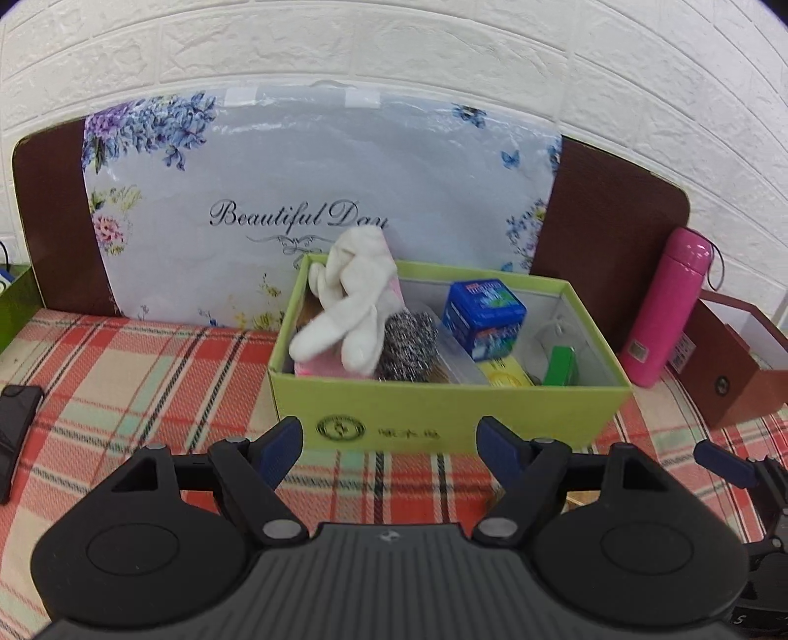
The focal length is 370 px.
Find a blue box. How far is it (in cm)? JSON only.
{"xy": [482, 314], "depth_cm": 28.7}
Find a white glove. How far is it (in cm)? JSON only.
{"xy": [359, 267], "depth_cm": 28.2}
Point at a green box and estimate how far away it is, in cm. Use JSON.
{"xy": [340, 414], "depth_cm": 25.0}
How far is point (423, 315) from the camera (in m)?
0.298
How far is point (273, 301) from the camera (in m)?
0.377
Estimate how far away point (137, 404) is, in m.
0.280
